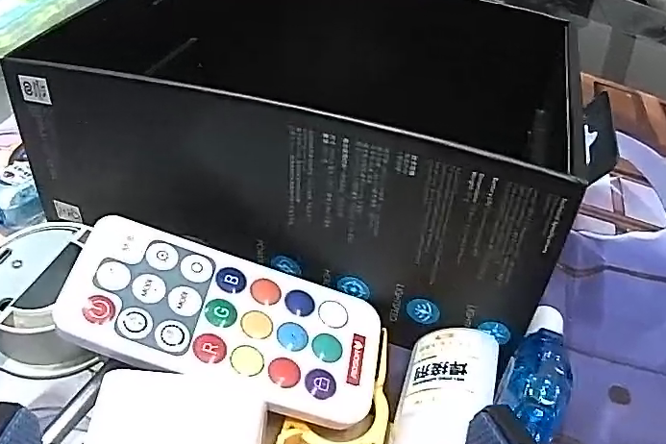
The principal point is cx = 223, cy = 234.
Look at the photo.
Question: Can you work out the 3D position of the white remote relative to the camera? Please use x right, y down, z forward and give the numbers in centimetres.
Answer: (-2.6, 1.1, 15.3)

